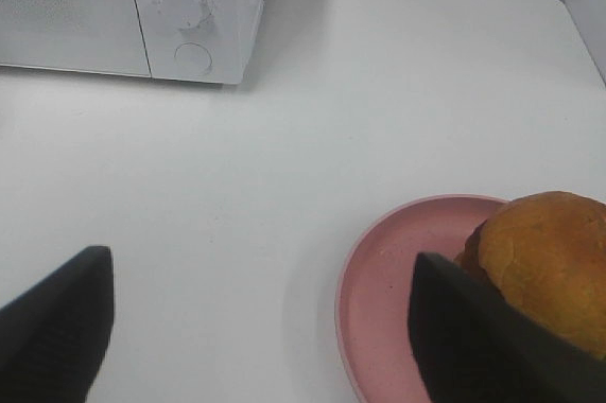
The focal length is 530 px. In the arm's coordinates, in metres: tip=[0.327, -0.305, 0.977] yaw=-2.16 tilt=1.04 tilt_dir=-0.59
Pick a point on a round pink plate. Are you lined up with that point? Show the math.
Round pink plate: pixel (383, 274)
Going straight down, the gripper lands: below the image
Gap right in the image ≈ 0.082 m
Gap up in the image ≈ 0.122 m
Image right, in the arm's axes = (cos(yaw), sin(yaw)) = (cos(-2.16), sin(-2.16)) = (-0.556, -0.831)
Image up, in the arm's axes = (-sin(yaw), cos(yaw)) = (0.831, -0.556)
Move = gap right × image right + gap up × image up = 0.082 × (-0.556, -0.831) + 0.122 × (0.831, -0.556) = (0.056, -0.136) m
New position = tip + move = (0.327, -0.305) + (0.056, -0.136) = (0.383, -0.441) m
Distance to move = √(0.056² + (-0.136)²) = 0.147 m
Lined up (within 0.02 m)? 0.147 ≥ 0.02, so no
